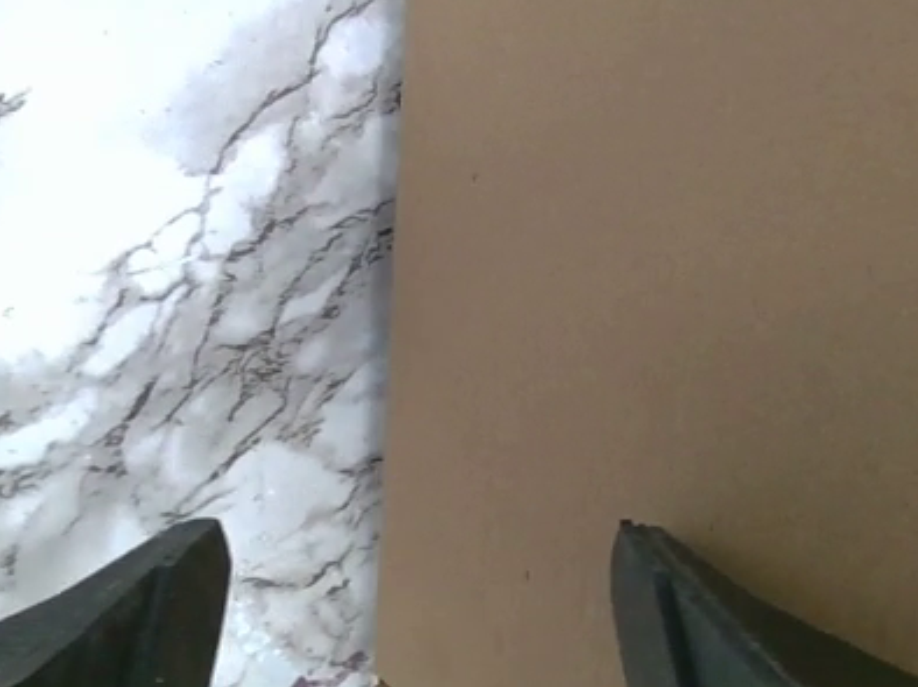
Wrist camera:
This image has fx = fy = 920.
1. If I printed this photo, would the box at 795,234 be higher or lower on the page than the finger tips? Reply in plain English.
In the photo, the box at 795,234 appears higher than the finger tips.
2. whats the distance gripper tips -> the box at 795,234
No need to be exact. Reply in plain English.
The straight-line distance between the gripper tips and the box at 795,234 is 7cm.
